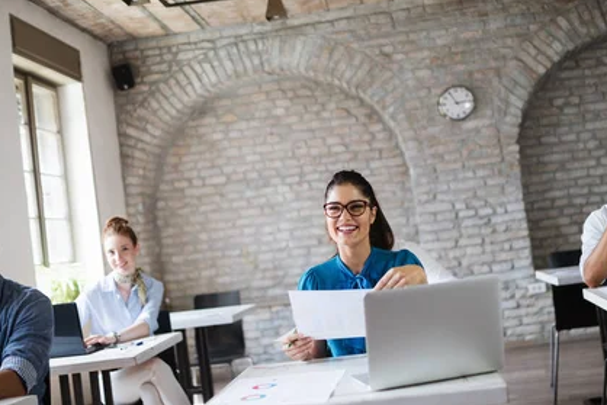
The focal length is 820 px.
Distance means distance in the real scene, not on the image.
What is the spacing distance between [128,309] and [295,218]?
11.7ft

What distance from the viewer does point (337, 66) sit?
7.65m

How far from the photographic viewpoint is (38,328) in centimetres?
280

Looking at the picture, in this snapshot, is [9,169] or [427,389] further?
[9,169]

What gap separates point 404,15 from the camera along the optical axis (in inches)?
299

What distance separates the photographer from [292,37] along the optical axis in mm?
7709

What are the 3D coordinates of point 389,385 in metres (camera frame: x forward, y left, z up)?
(1.97, -0.21, -0.44)

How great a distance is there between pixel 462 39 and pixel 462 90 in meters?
0.48

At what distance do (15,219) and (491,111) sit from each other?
419 centimetres

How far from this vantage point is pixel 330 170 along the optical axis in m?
8.03

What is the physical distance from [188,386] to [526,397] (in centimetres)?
220

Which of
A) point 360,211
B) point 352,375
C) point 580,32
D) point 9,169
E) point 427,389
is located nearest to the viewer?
point 427,389

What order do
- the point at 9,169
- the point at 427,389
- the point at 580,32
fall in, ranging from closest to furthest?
1. the point at 427,389
2. the point at 9,169
3. the point at 580,32

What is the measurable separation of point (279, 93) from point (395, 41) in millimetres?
1284

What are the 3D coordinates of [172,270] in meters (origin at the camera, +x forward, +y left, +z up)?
(8.19, 1.29, -0.67)

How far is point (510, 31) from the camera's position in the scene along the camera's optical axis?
7.44m

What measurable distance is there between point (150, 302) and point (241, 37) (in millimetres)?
3856

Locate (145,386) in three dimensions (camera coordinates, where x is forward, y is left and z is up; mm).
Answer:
(4284, 807, -947)

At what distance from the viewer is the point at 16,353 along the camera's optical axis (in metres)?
2.69

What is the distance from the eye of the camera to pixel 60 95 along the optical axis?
24.0ft

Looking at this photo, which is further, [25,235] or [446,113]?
[446,113]

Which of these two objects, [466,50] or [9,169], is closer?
[9,169]

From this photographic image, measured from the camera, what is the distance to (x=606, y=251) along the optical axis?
3837mm
